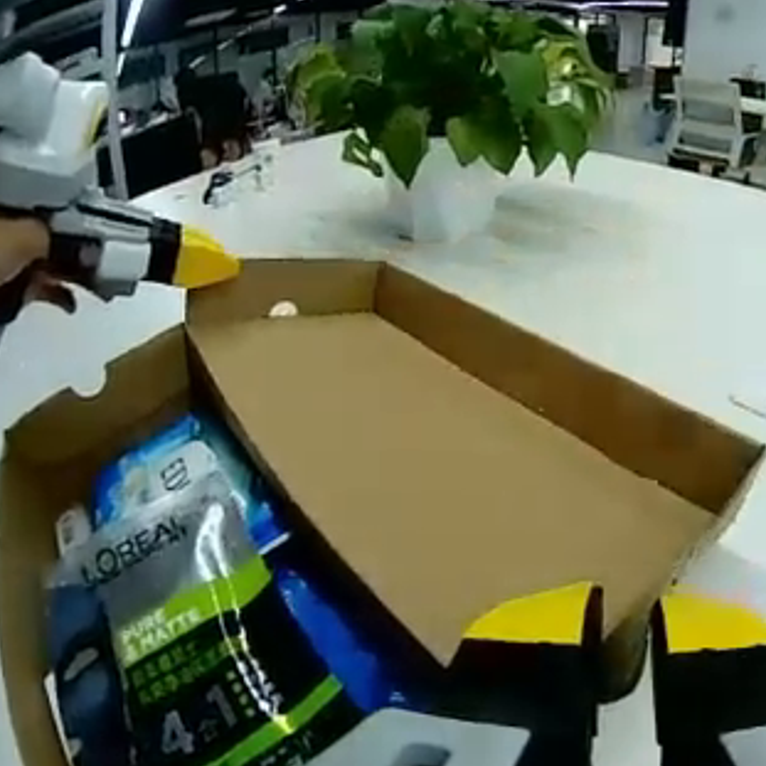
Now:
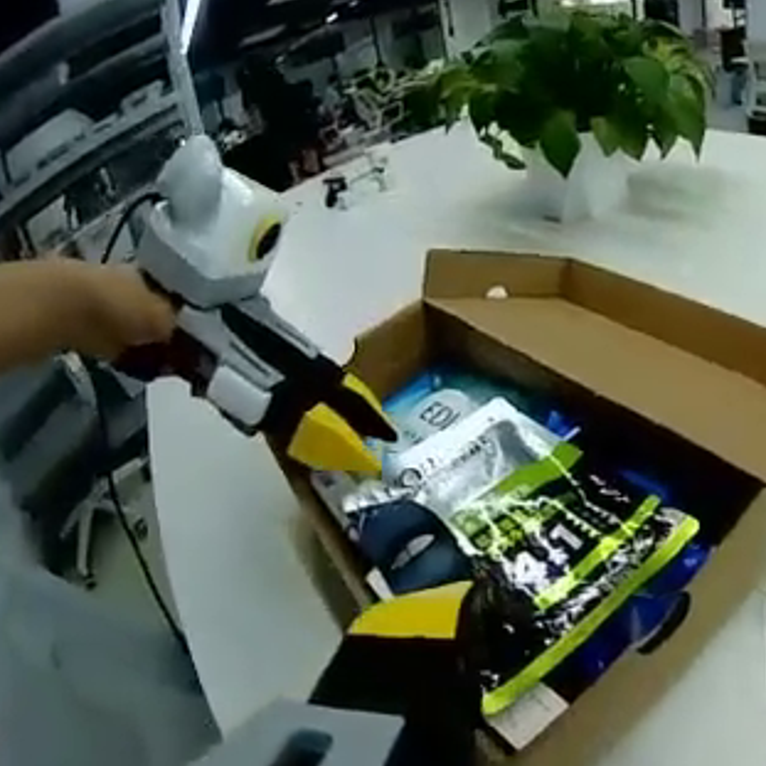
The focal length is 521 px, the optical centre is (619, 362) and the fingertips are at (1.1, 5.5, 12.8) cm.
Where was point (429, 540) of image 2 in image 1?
[93, 657]
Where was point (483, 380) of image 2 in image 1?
[227, 439]
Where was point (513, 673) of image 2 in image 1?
out of view
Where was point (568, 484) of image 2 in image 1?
[236, 628]
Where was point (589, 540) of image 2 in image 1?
[244, 722]
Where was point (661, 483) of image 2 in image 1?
[369, 646]
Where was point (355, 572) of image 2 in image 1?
[38, 671]
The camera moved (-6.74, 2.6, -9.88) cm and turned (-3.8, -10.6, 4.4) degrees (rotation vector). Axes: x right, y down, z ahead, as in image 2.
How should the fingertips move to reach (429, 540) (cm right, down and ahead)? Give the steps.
Match in image 1: (93, 657)
Lens distortion: too large to triangulate
Depth by eye: about 22.1 cm
Right of the camera: about -8.8 cm
Down from the camera: about 8.3 cm
From the fingertips = (right, down, depth) - fingertips = (-8.8, 8.3, 22.1) - (1.1, 5.5, 12.8) = (-9.9, 2.8, 9.3) cm
Would the fingertips close on that exact spot? no
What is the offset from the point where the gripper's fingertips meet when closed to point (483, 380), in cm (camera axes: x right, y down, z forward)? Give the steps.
Match in image 1: (227, 439)
Lens distortion: too large to triangulate
Depth by eye: about 34.9 cm
Right of the camera: about -9.3 cm
Down from the camera: about 1.2 cm
From the fingertips = (right, down, depth) - fingertips = (-9.3, 1.2, 34.9) - (1.1, 5.5, 12.8) = (-10.4, -4.3, 22.1) cm
Would the fingertips close on that exact spot? no
